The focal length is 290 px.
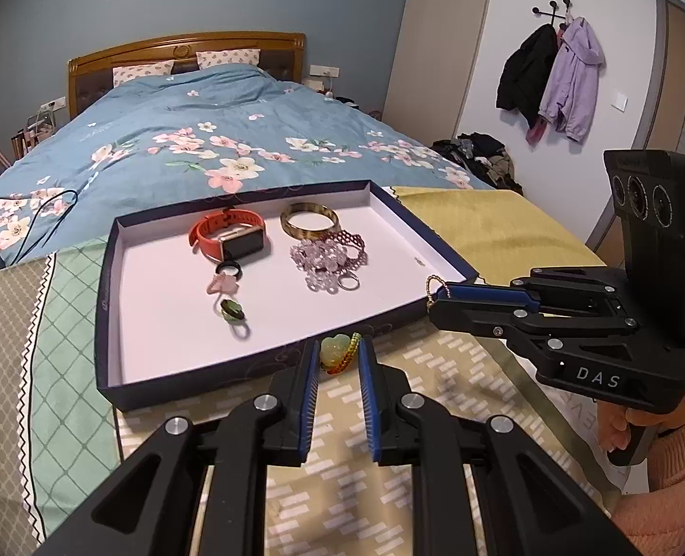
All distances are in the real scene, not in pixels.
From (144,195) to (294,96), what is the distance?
4.294 feet

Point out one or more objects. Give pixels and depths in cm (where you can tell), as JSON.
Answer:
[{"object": "dark blue tray", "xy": [110, 268], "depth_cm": 18.7}, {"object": "red watch", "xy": [231, 237], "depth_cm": 23.6}, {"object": "beaded bracelet", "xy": [337, 353]}, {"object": "gold bangle", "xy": [309, 220]}]

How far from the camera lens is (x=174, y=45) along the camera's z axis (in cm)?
128.8

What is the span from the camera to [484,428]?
6.9 centimetres

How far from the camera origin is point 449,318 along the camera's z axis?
149 millimetres

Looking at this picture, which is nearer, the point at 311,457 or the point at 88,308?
the point at 311,457

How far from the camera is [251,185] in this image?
49.2 centimetres

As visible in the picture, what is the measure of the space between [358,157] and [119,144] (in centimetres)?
67.8

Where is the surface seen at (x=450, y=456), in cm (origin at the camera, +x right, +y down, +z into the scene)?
(2.6, 4.3, 5.8)

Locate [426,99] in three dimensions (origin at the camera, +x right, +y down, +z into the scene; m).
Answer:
(0.679, -1.424, 1.974)

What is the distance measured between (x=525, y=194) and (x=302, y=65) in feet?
6.296

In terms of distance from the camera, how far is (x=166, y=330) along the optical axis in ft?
0.607

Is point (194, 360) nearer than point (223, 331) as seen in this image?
Yes

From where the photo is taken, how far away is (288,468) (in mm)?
137

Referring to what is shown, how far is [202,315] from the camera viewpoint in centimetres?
20.3

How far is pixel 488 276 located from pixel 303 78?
2382 millimetres

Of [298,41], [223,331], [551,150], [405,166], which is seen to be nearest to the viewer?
[223,331]

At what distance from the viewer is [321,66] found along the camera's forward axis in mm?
1959
